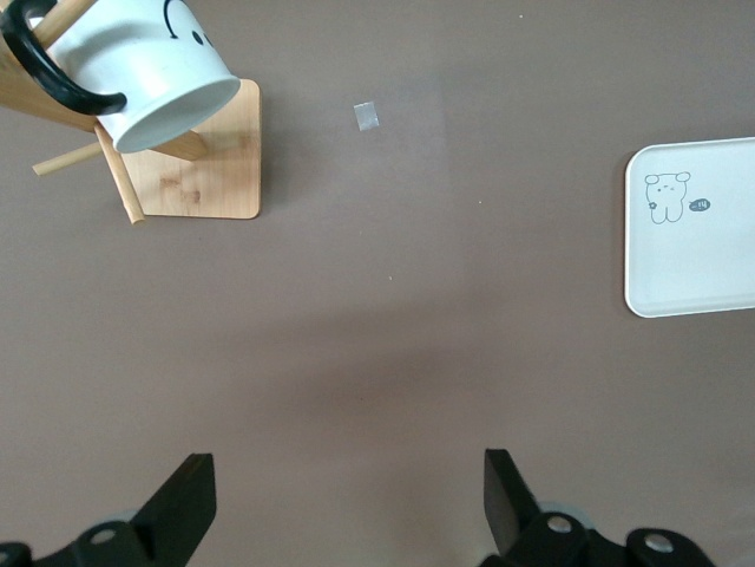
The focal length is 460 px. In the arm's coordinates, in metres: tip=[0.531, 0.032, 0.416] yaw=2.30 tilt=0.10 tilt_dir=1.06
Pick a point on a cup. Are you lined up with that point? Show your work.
Cup: at (137, 64)
Where the gripper would land: (362, 277)
Error right in the picture ≈ -0.122 m
Error up in the picture ≈ 0.172 m
Picture right, in the arm's axes = (cos(yaw), sin(yaw)) = (cos(2.30), sin(2.30)) = (-0.666, 0.746)
Picture up, in the arm's axes = (-sin(yaw), cos(yaw)) = (-0.746, -0.666)
Move = error right × picture right + error up × picture up = -0.122 × (-0.666, 0.746) + 0.172 × (-0.746, -0.666) = (-0.047, -0.206) m
Goal = tip + move = (0.531, 0.032) + (-0.047, -0.206) = (0.484, -0.174) m
Distance to move = √((-0.047)² + (-0.206)²) = 0.211 m
Lined up (within 0.02 m)? 0.211 ≥ 0.02, so no
